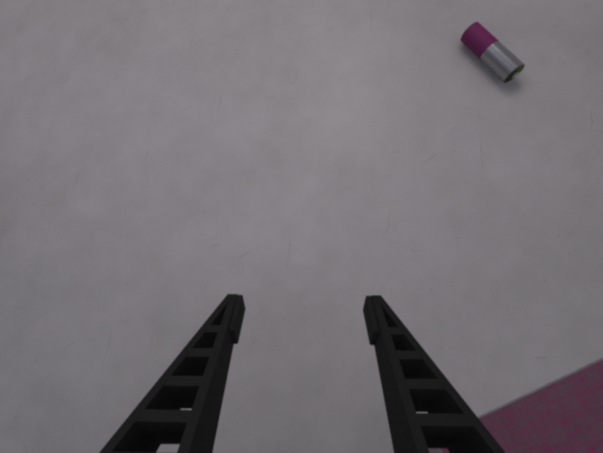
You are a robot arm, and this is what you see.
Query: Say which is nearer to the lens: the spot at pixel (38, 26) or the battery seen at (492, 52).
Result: battery seen at (492, 52)
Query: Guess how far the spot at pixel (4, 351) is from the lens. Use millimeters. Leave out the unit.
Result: 209
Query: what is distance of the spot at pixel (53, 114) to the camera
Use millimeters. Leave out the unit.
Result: 272
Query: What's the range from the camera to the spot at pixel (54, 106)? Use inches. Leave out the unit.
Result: 10.8
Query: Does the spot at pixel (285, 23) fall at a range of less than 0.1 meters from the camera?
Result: no
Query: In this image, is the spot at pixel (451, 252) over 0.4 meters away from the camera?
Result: no
